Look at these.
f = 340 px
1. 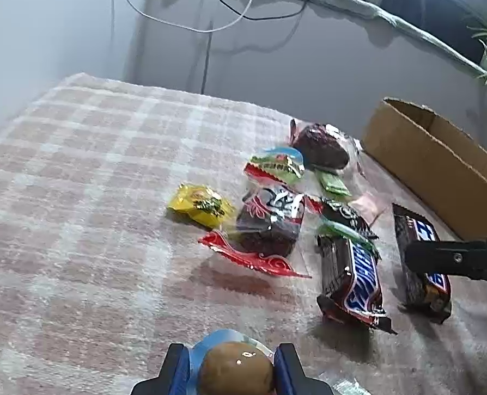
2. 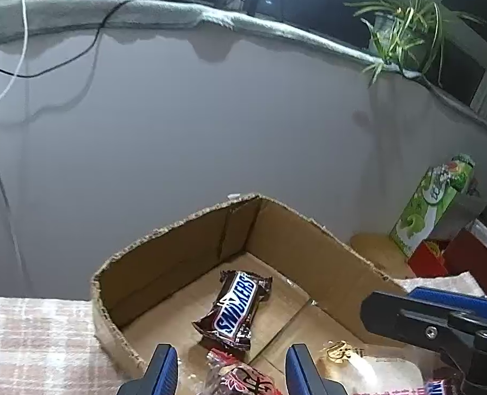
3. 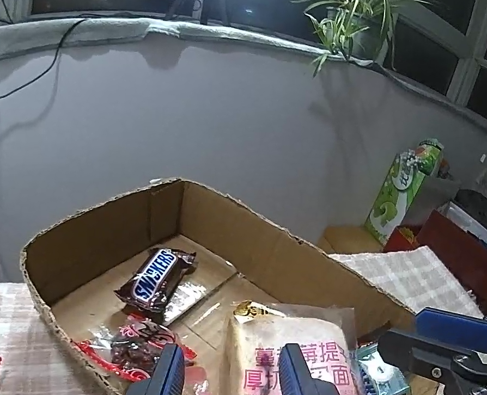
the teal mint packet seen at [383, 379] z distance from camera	0.178 metres
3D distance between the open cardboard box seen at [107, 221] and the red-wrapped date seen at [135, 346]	0.116 metres
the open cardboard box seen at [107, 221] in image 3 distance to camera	0.248 metres
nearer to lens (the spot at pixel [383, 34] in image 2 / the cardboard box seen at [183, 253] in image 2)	the cardboard box seen at [183, 253] in image 2
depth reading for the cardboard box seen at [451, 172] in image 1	0.268 metres
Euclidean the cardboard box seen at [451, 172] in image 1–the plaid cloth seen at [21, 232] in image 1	0.333 metres
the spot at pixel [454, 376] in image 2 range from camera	0.194 metres
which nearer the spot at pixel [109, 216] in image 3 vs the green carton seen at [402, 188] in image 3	the spot at pixel [109, 216] in image 3
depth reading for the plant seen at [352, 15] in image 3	0.569 metres
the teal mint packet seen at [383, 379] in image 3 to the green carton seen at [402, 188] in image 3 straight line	0.735 metres
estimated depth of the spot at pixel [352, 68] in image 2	0.593 metres
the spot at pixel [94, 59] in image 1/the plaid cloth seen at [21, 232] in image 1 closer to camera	the plaid cloth seen at [21, 232] in image 1
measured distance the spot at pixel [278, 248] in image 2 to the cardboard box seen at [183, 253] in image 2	0.088 metres
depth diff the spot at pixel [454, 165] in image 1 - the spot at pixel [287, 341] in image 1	0.125 metres
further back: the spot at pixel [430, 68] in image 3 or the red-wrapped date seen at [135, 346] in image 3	the spot at pixel [430, 68] in image 3
